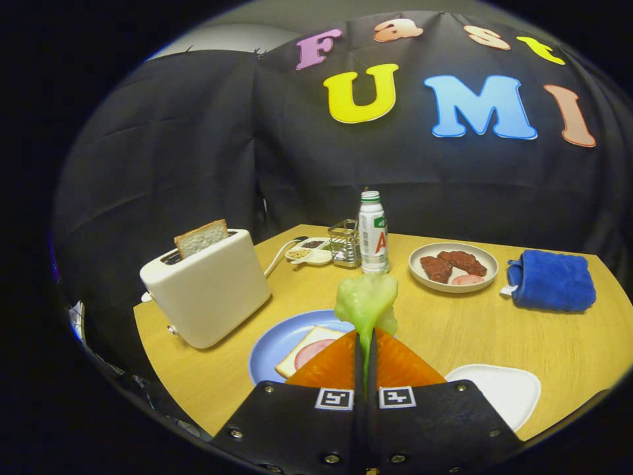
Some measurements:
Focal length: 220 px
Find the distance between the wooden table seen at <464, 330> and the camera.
0.247 m from the camera.
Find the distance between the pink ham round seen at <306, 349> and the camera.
0.263 m from the camera.
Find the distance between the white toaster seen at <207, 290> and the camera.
0.314 m from the camera.
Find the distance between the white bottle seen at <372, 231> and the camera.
0.431 m from the camera.
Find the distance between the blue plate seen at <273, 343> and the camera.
0.301 m from the camera.
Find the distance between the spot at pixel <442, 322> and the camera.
0.280 m from the camera.
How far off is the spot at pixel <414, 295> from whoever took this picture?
I'd estimate 0.372 m.
